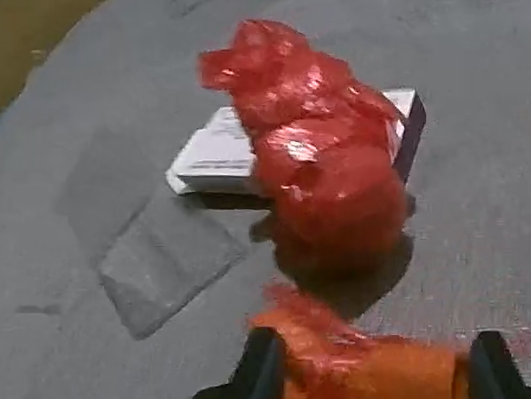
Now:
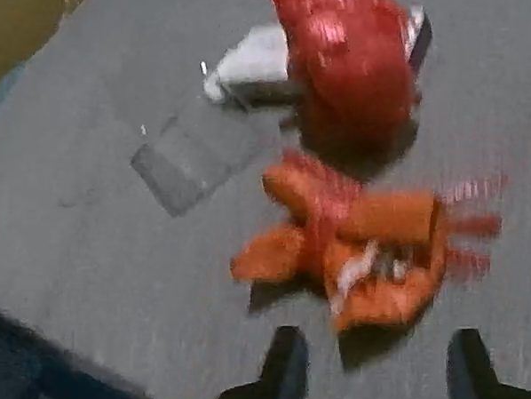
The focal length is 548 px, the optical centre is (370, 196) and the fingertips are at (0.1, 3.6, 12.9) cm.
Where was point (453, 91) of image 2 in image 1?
[452, 189]
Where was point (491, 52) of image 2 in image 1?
[495, 139]
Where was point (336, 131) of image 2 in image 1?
[317, 261]
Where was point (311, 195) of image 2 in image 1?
[308, 351]
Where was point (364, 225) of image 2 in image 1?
[373, 393]
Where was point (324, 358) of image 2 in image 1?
out of view
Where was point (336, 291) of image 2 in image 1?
out of view
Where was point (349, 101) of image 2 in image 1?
[327, 233]
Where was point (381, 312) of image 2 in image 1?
out of view
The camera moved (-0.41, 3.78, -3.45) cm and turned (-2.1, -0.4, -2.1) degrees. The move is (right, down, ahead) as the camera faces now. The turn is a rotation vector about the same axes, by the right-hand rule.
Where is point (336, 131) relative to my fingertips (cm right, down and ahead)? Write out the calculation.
Match in image 1: (317, 261)
Lens distortion: small
With the camera's turn undone = (317, 261) rotated by (2.1, 0.4, 2.1) degrees = (319, 239)
Shift in y = 239 − 131 = 108 px
Pixels from centre = 239 − 196 = 43 px
Depth = (focal length × move down − pixels from centre × move ahead) ÷ shift = (548 × 3.78 − 43 × (-3.45)) ÷ 108 = (2071.44 − (-148.35)) ÷ 108 = 2219.79 ÷ 108 = 20.6 cm
Right of the camera = (x − centre x) × depth ÷ focal length = (336 − 370) × 20.6 ÷ 548 = -1.3 cm
Down from the camera = (y − centre y) × depth ÷ focal length = (131 − 196) × 20.6 ÷ 548 = -2.4 cm
From the fingertips = (right, down, depth) − fingertips = (-1.3, -2.4, 20.6) − (0.1, 3.6, 12.9) = (-1.4, -6.0, 7.7) cm
Between the fingers? no
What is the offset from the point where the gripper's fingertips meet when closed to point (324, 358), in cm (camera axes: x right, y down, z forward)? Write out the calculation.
Match in image 1: out of view, so can't triangulate
Depth by eye ≈ 17.1 cm
Right of the camera ≈ -1.5 cm
Down from the camera ≈ 5.2 cm
From the fingertips = (right, down, depth) − fingertips = (-1.5, 5.2, 17.1) − (0.1, 3.6, 12.9) = (-1.6, 1.6, 4.2) cm
Between the fingers? no
